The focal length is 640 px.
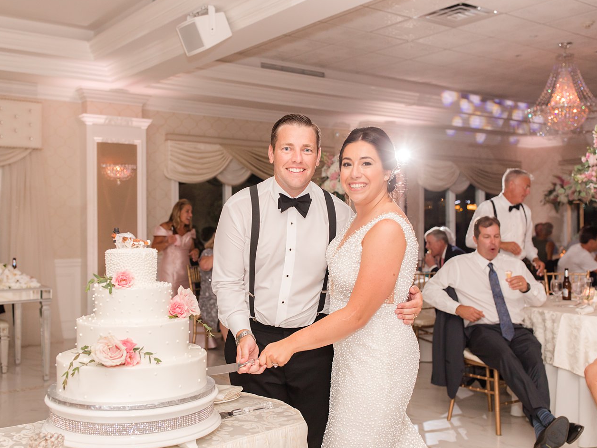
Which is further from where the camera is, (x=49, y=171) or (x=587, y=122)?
(x=587, y=122)

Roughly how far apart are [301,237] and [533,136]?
11.6 meters

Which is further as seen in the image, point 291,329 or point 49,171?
point 49,171

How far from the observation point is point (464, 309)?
4.90 m

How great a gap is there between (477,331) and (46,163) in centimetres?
577

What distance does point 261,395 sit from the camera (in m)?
2.58

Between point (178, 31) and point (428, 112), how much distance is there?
6.47 m

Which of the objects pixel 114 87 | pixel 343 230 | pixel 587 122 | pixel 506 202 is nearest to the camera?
pixel 343 230

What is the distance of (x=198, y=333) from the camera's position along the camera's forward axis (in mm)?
7355

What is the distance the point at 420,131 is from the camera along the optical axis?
11.8 m

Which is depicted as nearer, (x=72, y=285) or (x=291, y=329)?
(x=291, y=329)

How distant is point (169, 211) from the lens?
907 centimetres

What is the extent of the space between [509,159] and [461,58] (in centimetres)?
529

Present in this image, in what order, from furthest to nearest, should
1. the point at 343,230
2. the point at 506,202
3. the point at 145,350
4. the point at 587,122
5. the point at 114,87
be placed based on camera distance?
1. the point at 587,122
2. the point at 114,87
3. the point at 506,202
4. the point at 343,230
5. the point at 145,350

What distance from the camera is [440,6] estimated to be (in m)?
6.27

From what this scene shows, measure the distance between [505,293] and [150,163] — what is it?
552cm

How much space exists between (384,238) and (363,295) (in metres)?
0.20

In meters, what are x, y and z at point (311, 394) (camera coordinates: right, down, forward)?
(0.05, 0.70, 2.60)

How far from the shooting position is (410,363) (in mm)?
2311

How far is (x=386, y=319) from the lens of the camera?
2280mm

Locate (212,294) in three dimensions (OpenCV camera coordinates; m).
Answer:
(-0.98, 0.80, 7.23)

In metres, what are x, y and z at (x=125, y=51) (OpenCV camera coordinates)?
(-1.90, -1.89, 6.92)

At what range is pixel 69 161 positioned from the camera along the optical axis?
26.9 ft
